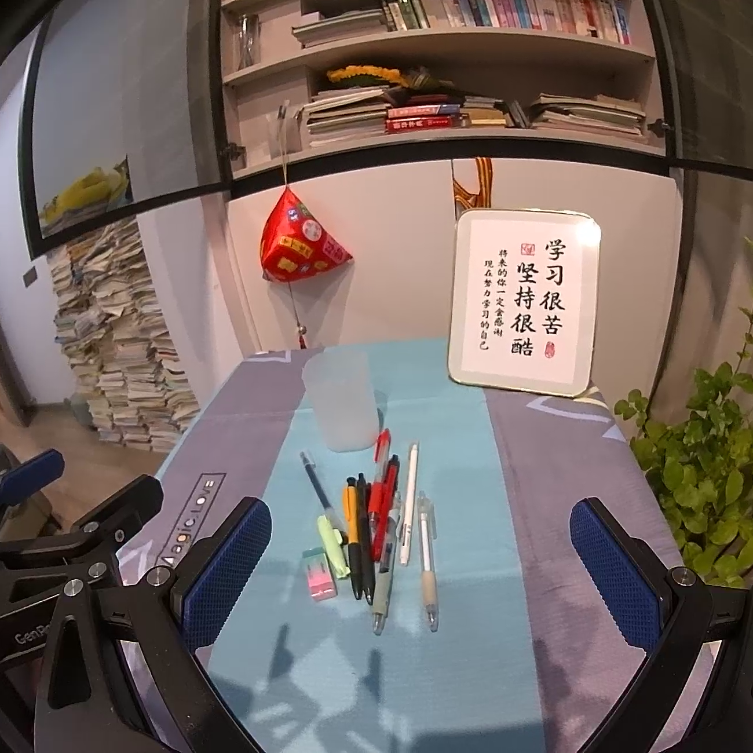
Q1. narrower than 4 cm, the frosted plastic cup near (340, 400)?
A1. no

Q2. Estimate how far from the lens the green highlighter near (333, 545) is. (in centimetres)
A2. Maybe 28.1 cm.

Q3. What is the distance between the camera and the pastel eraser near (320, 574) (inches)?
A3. Maybe 10.1 in.

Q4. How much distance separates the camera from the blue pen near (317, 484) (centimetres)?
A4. Close to 35.1 cm.

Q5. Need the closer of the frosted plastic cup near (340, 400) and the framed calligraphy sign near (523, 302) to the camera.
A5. The frosted plastic cup is closest.

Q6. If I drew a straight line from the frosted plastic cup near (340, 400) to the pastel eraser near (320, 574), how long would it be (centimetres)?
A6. Estimated: 17.1 cm.

